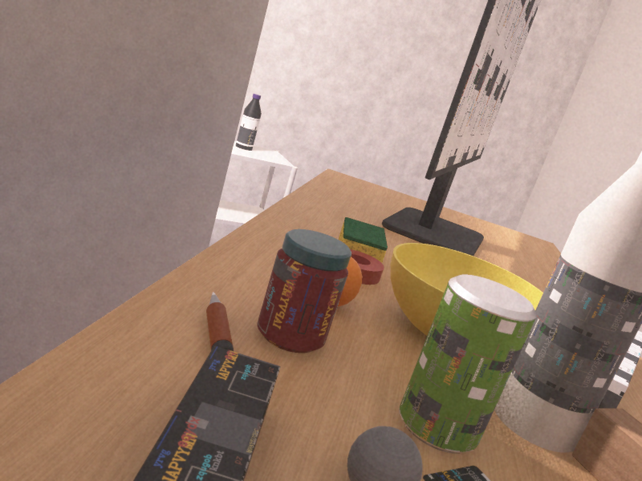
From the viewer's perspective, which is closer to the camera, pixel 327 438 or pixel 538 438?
pixel 327 438

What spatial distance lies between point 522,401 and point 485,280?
0.384 feet

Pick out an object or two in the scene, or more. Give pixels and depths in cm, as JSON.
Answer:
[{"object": "can", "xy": [465, 362], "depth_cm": 39.4}, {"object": "marker", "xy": [218, 325], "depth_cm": 46.4}, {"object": "monitor", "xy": [469, 122], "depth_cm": 89.5}, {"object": "sponge", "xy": [364, 238], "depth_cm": 76.3}]

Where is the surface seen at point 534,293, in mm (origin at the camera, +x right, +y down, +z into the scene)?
(245, 60, 643)

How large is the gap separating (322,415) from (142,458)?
0.14 m

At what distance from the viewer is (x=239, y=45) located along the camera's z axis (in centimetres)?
124.0

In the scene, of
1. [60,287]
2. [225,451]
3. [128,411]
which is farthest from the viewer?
[60,287]

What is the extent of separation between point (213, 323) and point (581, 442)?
319mm

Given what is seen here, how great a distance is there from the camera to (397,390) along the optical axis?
0.48 metres

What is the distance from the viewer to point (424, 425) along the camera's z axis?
416 millimetres

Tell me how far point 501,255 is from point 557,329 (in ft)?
2.06

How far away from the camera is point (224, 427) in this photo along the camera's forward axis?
31.3 cm

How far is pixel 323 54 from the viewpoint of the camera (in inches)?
108.27

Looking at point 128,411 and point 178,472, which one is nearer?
point 178,472

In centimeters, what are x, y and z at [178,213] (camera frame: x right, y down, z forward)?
(-31.2, -5.9, 122.7)

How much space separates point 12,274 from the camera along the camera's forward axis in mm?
739

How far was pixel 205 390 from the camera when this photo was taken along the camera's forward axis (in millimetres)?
340

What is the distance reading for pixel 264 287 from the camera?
605 millimetres
